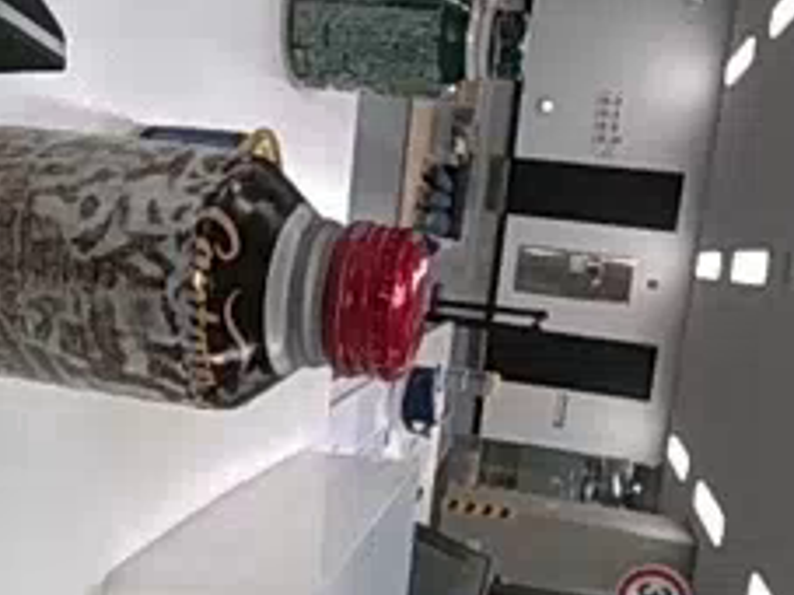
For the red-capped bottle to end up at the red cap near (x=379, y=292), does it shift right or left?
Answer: Right.
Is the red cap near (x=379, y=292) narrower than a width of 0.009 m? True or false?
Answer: False.
